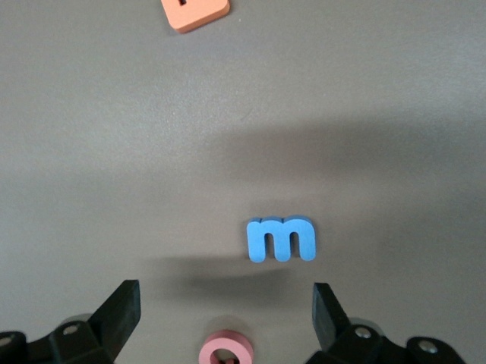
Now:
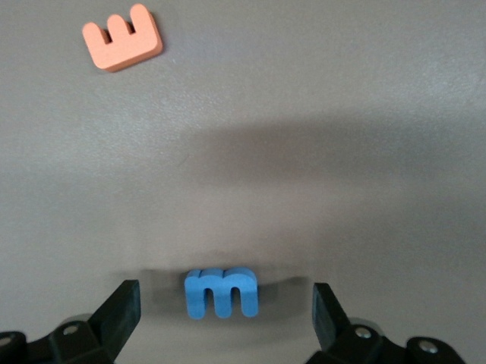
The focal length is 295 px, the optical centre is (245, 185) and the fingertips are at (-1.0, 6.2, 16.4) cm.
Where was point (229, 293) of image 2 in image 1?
[288, 238]
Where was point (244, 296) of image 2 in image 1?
[302, 240]
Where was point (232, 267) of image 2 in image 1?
[290, 215]
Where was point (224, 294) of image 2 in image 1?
[284, 238]
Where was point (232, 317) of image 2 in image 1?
[291, 261]
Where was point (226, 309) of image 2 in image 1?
[285, 253]
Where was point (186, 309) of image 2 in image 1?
[248, 255]
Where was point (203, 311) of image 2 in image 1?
[263, 254]
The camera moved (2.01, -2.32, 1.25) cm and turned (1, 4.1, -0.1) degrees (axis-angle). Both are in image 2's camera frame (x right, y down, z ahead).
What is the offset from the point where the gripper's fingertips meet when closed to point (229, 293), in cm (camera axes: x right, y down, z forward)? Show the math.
Same point in image 1: (288, 238)
Lens distortion: small
With the camera's turn undone = (288, 238) rotated by (-1, -4.1, 0.1) degrees = (267, 243)
Parallax in y = 243 - 293 = -50 px
Pixels from centre = 243 - 185 = 58 px
Depth = (focal length · move down - pixels from centre · move ahead) / parallax = (295 · (-2.32) - 58 · 1.25) / (-50) = (-684.4 - 72.5) / (-50) = -756.9 / (-50) = 15.1 cm
Right of the camera = (x - centre x) · depth / focal length = (229 - 245) · 15.1 / 295 = -0.8 cm
Down from the camera = (y - centre y) · depth / focal length = (293 - 185) · 15.1 / 295 = 5.5 cm
From the fingertips = (right, down, depth) - fingertips = (-0.8, 5.5, 15.1) - (-1.0, 6.2, 16.4) = (0.2, -0.7, -1.3) cm
Is that point where the fingertips would close? yes
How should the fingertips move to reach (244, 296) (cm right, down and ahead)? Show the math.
Same point in image 1: (302, 240)
Lens distortion: small
With the camera's turn undone = (302, 240) rotated by (-1, -4.1, 0.1) degrees = (280, 245)
Parallax in y = 245 - 296 = -51 px
Pixels from centre = 245 - 185 = 60 px
Depth = (focal length · move down - pixels from centre · move ahead) / parallax = (295 · (-2.32) - 60 · 1.25) / (-51) = (-684.4 - 75) / (-51) = -759.4 / (-51) = 14.9 cm
Right of the camera = (x - centre x) · depth / focal length = (244 - 245) · 14.9 / 295 = -0.1 cm
Down from the camera = (y - centre y) · depth / focal length = (296 - 185) · 14.9 / 295 = 5.6 cm
From the fingertips = (right, down, depth) - fingertips = (-0.1, 5.6, 14.9) - (-1.0, 6.2, 16.4) = (0.9, -0.6, -1.5) cm
Is that point where the fingertips would close? yes
